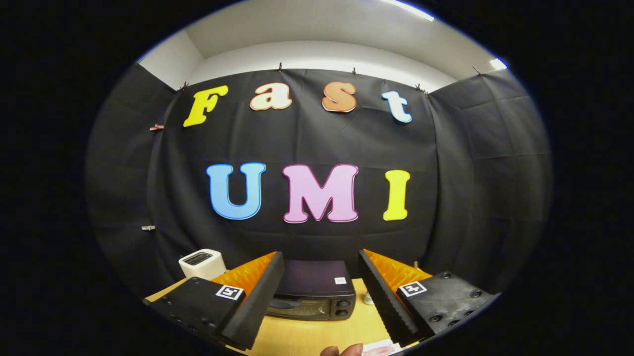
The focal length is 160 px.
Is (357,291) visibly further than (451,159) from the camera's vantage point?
No

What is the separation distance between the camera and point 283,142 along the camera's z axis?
2.448 feet

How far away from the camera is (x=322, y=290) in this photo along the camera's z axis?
0.340 metres

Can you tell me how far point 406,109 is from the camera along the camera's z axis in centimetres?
83.8

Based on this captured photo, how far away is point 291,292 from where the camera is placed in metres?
0.324

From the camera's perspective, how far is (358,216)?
2.525 ft

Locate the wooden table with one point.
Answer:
[317,333]

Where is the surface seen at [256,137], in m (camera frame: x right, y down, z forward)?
(-0.319, -0.267, 0.732)

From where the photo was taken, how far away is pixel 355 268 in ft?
2.461

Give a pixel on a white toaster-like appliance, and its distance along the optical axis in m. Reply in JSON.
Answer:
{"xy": [202, 263], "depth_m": 0.441}

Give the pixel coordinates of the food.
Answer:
(379, 350)

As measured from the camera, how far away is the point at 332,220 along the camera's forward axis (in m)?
0.755

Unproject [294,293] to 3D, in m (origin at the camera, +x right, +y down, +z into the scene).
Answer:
(-0.069, 0.322, 0.323)

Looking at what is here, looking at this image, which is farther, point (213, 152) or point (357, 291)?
point (213, 152)

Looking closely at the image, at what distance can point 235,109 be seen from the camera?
0.719 metres

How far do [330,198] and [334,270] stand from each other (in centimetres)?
38.8

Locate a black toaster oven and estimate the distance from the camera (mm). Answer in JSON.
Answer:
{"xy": [315, 291], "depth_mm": 334}

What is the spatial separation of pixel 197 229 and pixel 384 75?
165.3 cm

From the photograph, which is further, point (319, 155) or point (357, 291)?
point (319, 155)

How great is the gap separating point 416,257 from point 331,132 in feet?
3.297

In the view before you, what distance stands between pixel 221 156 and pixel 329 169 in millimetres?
557
